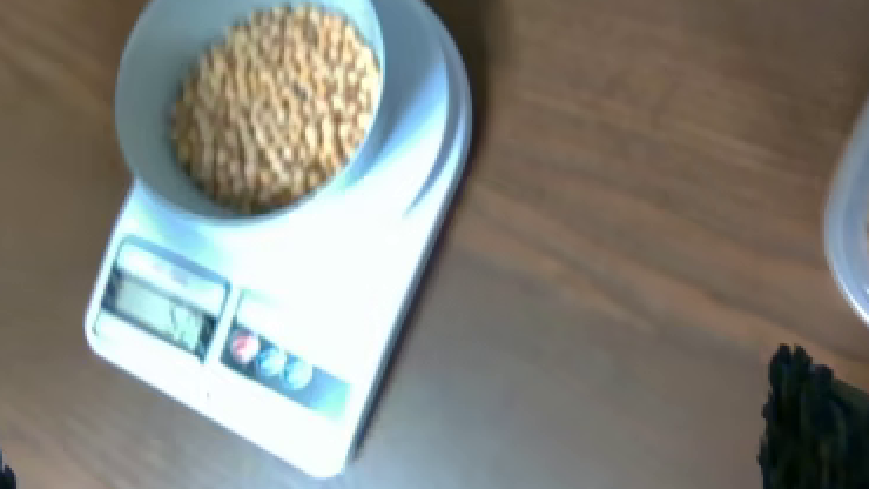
<question>Could you work out how far sideways the hand must move to line up with the scale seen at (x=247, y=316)? In millimetres, please. Roughly is fine.</question>
<answer>left: 52 millimetres</answer>
<question>how far forward must the claw go to be level with the scale
In millimetres, please. Roughly is fine.</question>
<answer>225 millimetres</answer>
